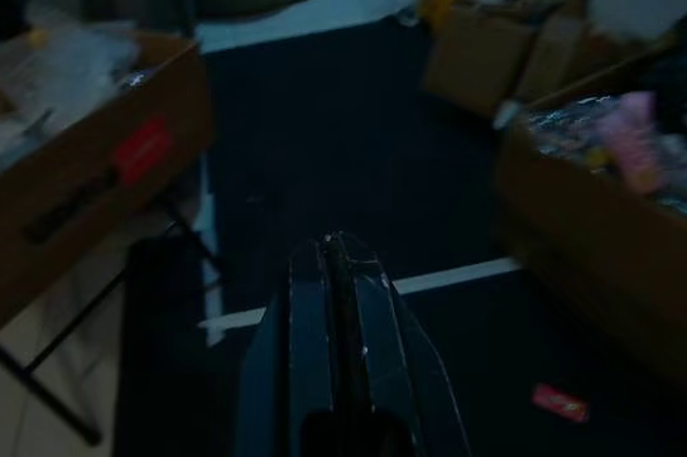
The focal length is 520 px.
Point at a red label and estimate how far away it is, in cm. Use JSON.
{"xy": [144, 149], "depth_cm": 69.9}
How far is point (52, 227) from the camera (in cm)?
60.8
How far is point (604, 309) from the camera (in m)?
0.86
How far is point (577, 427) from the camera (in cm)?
78.9
